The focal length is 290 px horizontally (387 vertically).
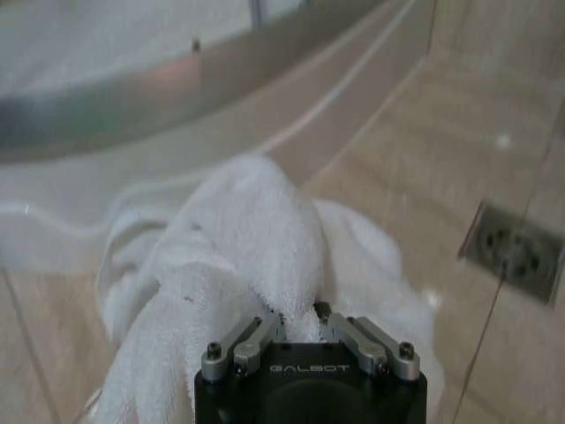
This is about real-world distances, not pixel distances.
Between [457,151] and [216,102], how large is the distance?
387 mm

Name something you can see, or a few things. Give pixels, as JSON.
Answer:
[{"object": "white towel", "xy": [235, 265]}]

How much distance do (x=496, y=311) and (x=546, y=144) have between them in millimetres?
287

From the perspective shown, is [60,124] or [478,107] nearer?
[60,124]

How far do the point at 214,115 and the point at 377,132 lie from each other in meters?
0.298

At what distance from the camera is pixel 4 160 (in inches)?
12.75

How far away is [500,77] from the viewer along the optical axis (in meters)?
0.572

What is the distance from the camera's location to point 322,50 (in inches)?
15.68

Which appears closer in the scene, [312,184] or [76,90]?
[76,90]

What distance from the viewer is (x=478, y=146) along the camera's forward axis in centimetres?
47.1

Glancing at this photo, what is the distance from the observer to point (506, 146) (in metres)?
0.466

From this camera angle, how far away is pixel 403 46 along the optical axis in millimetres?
548

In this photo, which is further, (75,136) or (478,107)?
(478,107)

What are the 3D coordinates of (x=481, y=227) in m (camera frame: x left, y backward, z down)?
(-0.266, -0.385, 0.010)

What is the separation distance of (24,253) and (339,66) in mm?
480

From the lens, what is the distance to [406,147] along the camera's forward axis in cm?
48.3

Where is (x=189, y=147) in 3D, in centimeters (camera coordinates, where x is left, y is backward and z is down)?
(11.7, -34.8, -6.4)

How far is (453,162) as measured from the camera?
1.495 feet
